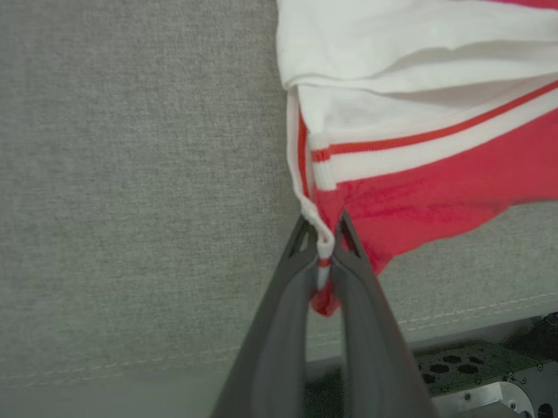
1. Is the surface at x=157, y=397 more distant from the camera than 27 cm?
no
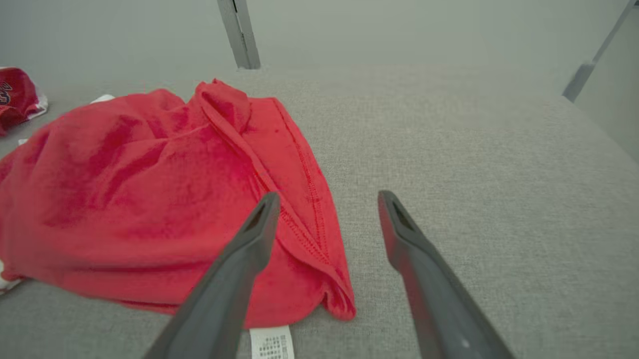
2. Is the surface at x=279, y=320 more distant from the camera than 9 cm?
yes
